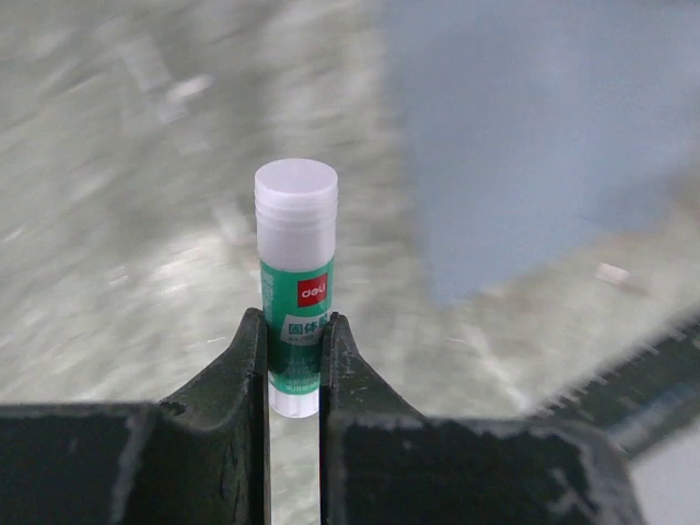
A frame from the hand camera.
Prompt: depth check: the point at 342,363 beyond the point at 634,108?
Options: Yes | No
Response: No

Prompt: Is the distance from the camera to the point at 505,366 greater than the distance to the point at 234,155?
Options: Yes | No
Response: Yes

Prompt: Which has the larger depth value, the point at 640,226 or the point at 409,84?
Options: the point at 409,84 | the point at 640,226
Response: the point at 640,226

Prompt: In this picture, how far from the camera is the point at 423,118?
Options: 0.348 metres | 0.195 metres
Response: 0.195 metres

